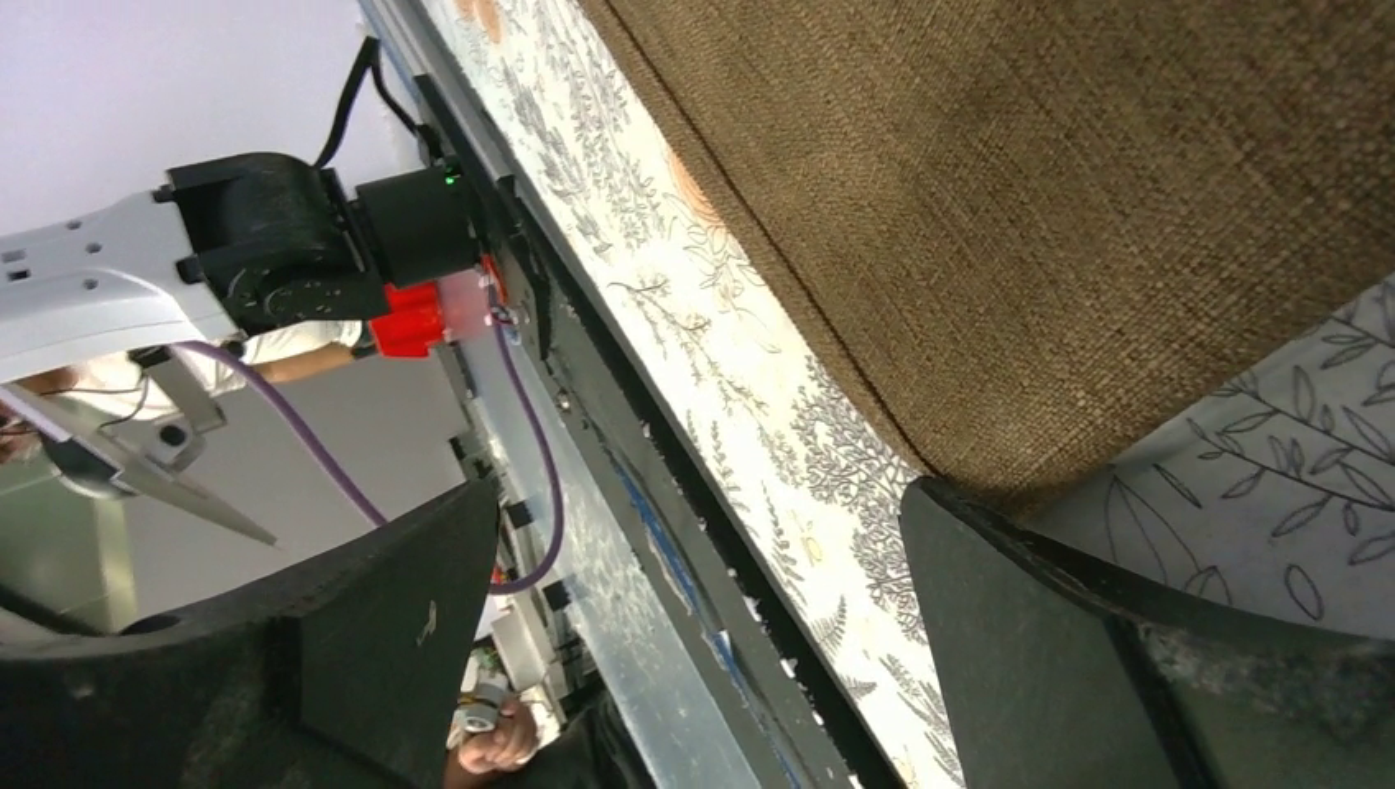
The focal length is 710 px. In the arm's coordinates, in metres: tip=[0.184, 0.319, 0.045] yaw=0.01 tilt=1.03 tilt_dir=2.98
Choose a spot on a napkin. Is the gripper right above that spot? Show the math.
Napkin: at (1070, 214)
Spot straight below the gripper: (859, 417)
Gap right in the picture ≈ 0.037 m
Gap up in the picture ≈ 0.070 m
Picture right, in the arm's axes = (cos(yaw), sin(yaw)) = (cos(0.01), sin(0.01)) = (1.000, 0.010)
Picture up, in the arm's axes = (-sin(yaw), cos(yaw)) = (-0.010, 1.000)
Move = gap right · picture right + gap up · picture up = 0.037 · (1.000, 0.010) + 0.070 · (-0.010, 1.000) = (0.036, 0.070) m
New position = tip + move = (0.184, 0.319) + (0.036, 0.070) = (0.220, 0.389) m
Length of the move = √(0.036² + 0.070²) = 0.079 m
Lined up (within 0.02 m)? 0.079 ≥ 0.02, so no
